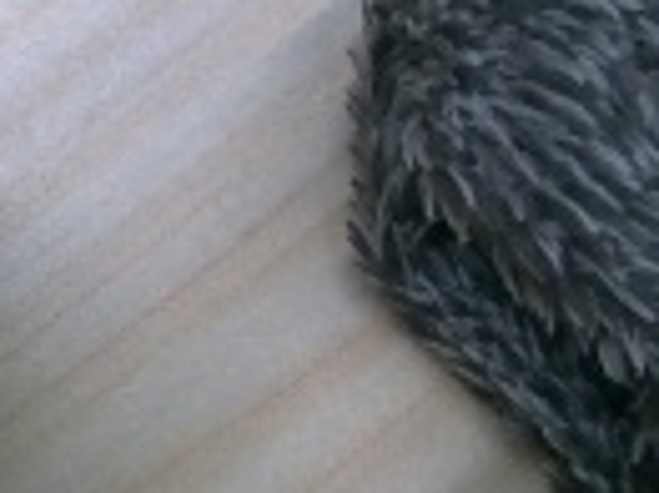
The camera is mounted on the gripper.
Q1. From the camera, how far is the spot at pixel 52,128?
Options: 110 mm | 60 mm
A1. 110 mm

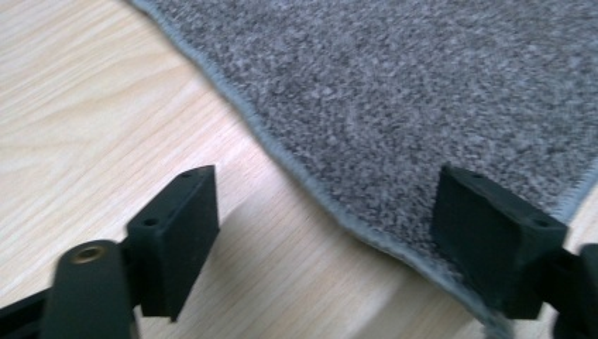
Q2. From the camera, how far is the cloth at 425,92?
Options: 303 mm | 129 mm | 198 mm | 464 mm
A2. 129 mm

